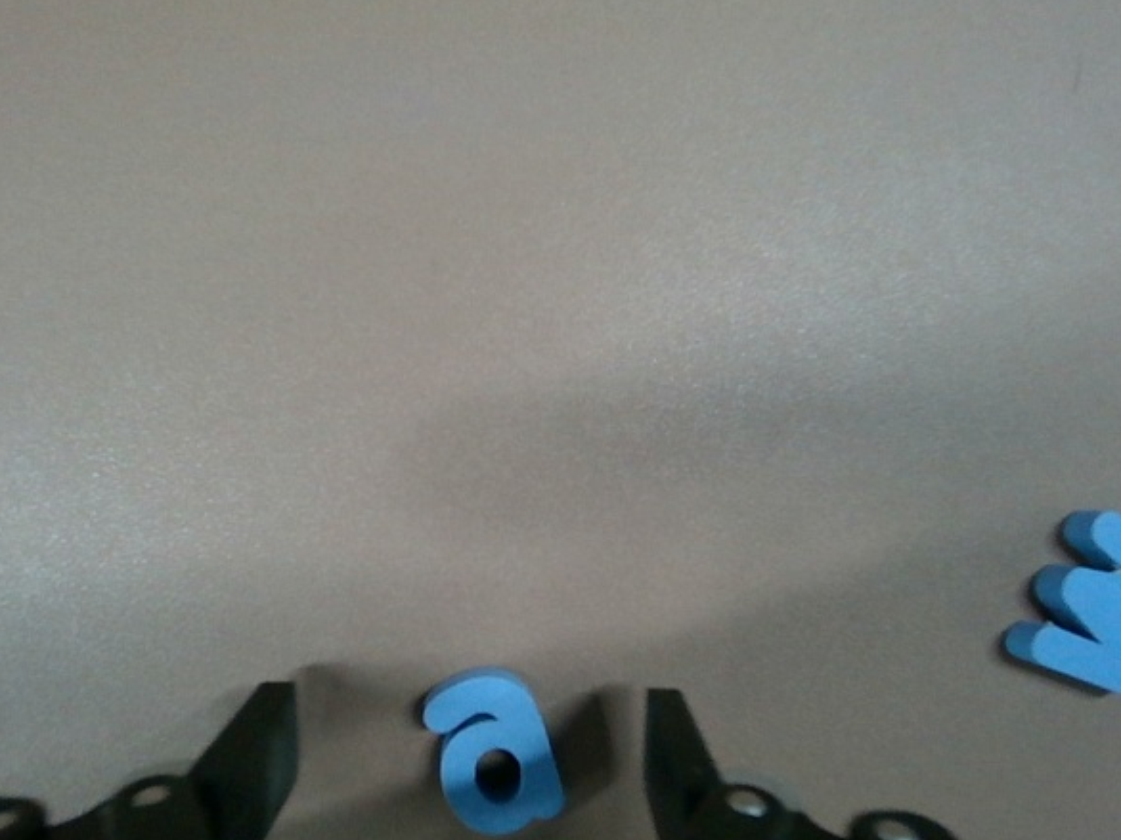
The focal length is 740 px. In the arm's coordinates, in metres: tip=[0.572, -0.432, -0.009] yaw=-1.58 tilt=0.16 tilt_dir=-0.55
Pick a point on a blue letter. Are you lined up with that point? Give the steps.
Blue letter: at (483, 710)
Where the gripper would land: (470, 736)
Gap right in the image ≈ 0.003 m
Gap up in the image ≈ 0.008 m
Image right, in the arm's axes = (cos(yaw), sin(yaw)) = (cos(-1.58), sin(-1.58)) = (-0.009, -1.000)
Image up, in the arm's axes = (-sin(yaw), cos(yaw)) = (1.000, -0.009)
Move = gap right × image right + gap up × image up = 0.003 × (-0.009, -1.000) + 0.008 × (1.000, -0.009) = (0.008, -0.003) m
Goal = tip + move = (0.572, -0.432) + (0.008, -0.003) = (0.580, -0.435) m
Distance to move = √(0.008² + (-0.003)²) = 0.009 m
Lined up (within 0.02 m)? 0.009 < 0.02, so yes
